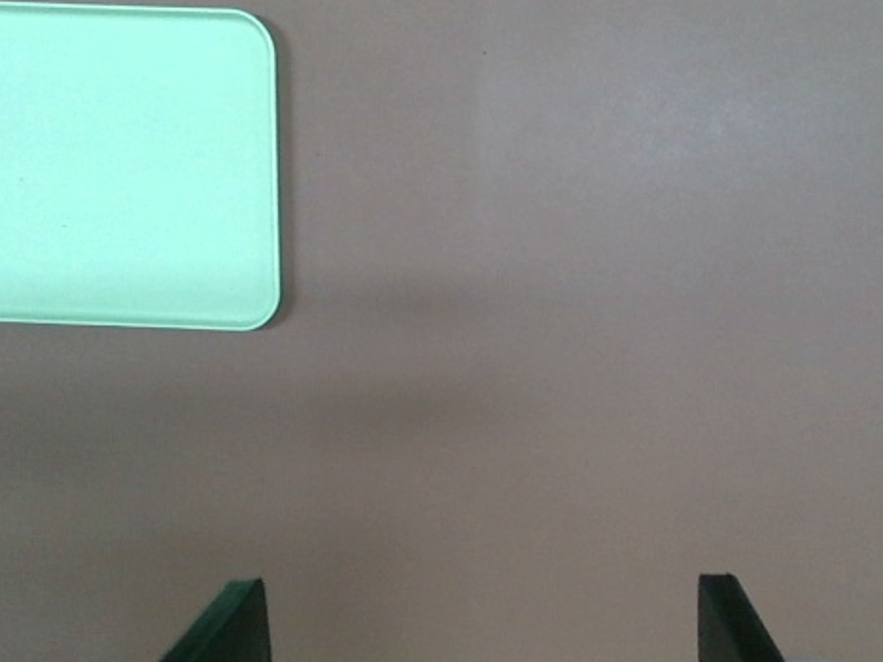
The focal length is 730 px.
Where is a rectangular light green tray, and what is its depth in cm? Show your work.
Pixel: (93, 163)
Opposite edges: (95, 323), (107, 6)
Apparent span = √((107 − 95)² + (323 − 6)²) = 317 px
True span ≈ 26.8 cm
Distance = focal length × true span ÷ apparent span = 730 × 26.8 ÷ 317 = 61.7 cm
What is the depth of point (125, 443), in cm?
66.7
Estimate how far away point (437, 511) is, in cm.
67.2
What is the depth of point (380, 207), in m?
0.624
